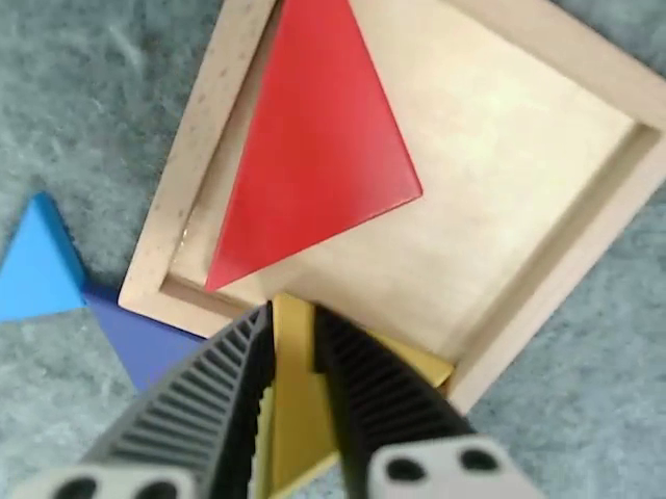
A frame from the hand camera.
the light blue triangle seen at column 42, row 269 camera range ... 129 mm
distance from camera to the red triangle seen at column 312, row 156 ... 119 mm
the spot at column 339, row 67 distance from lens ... 110 mm
